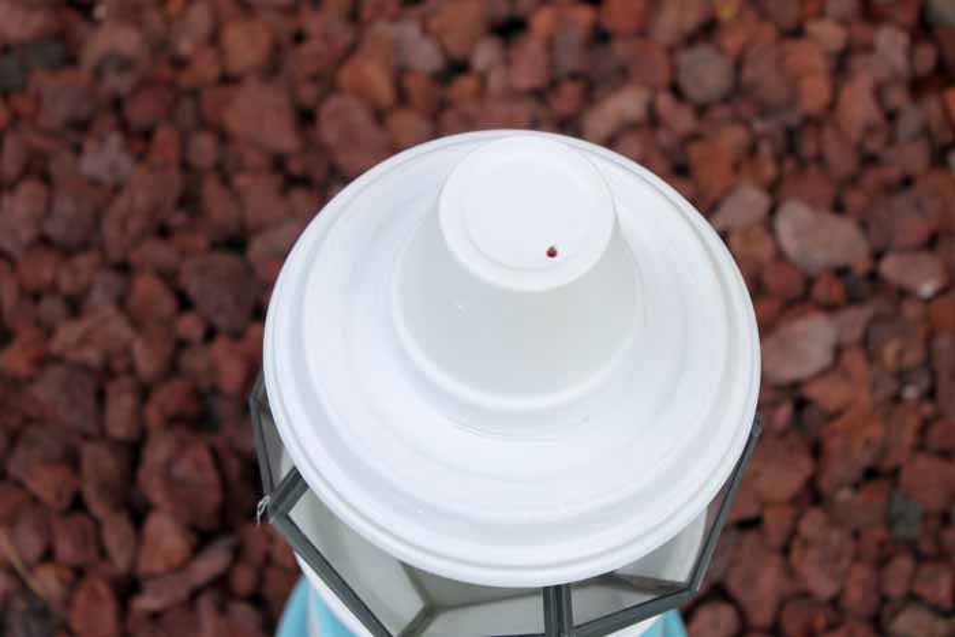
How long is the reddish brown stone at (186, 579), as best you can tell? About 6 centimetres
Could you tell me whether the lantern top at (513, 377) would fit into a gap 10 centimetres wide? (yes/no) No
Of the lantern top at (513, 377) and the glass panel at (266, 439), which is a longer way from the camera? The glass panel
